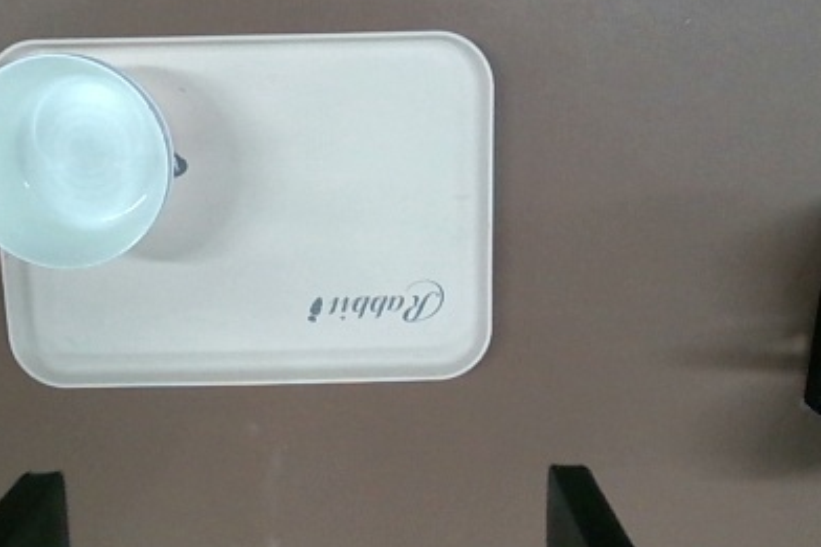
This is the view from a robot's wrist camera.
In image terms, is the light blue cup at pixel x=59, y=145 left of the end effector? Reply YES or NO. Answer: YES
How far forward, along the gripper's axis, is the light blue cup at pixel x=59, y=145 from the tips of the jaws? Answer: 31.9 cm
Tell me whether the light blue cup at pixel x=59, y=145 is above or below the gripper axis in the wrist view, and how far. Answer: Up: 5.3 cm
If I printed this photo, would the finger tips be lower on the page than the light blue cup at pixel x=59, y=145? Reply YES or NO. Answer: YES
